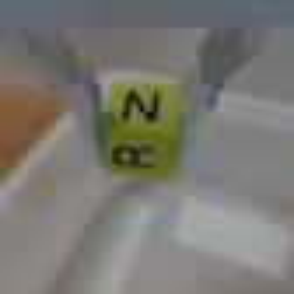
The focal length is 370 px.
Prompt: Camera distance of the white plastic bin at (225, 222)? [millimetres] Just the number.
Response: 334

